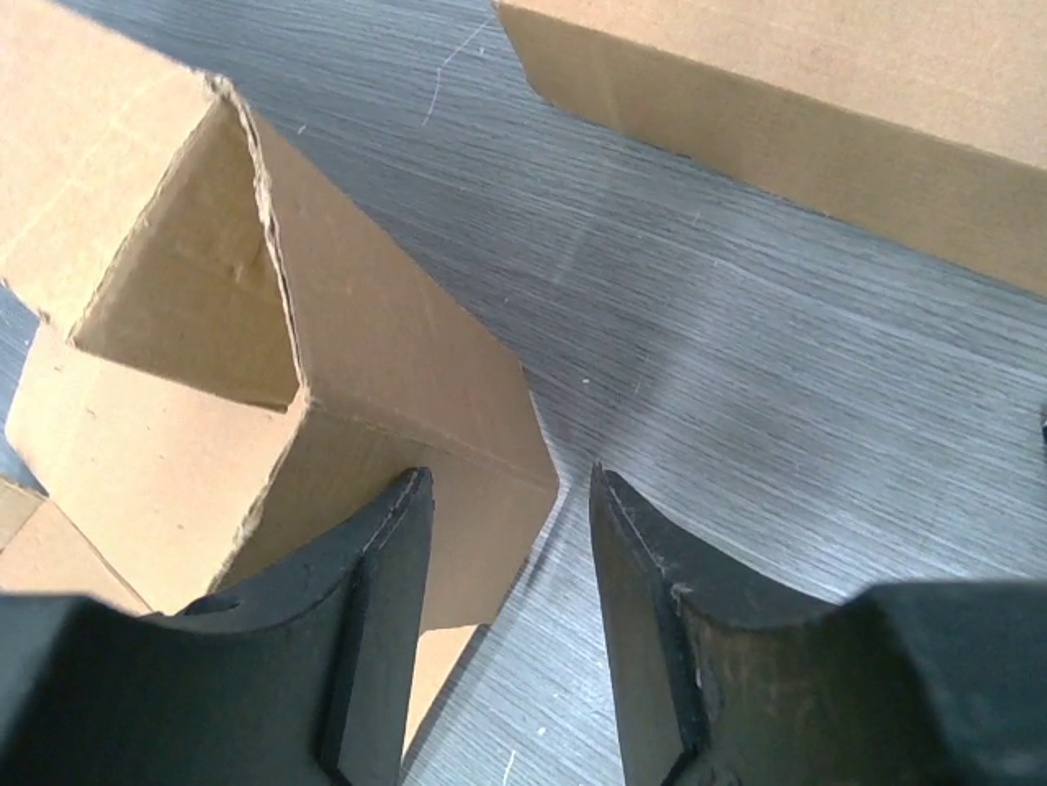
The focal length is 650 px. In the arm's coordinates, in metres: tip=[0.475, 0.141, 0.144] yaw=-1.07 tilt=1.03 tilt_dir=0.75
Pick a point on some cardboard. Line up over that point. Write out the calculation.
Cardboard: pixel (892, 115)
Going straight down, the gripper lands at: (626, 474)
Error right in the picture ≈ 0.094 m
Error up in the picture ≈ 0.100 m
Picture right, in the arm's axes = (cos(yaw), sin(yaw)) = (cos(-1.07), sin(-1.07)) = (0.480, -0.877)
Picture up, in the arm's axes = (-sin(yaw), cos(yaw)) = (0.877, 0.480)
Move = error right * picture right + error up * picture up = 0.094 * (0.480, -0.877) + 0.100 * (0.877, 0.480) = (0.133, -0.034) m
Goal = tip + move = (0.475, 0.141) + (0.133, -0.034) = (0.608, 0.107) m
Distance to move = sqrt(0.133^2 + (-0.034)^2) = 0.137 m
Lined up before moving (within 0.02 m)? 0.137 >= 0.02, so no
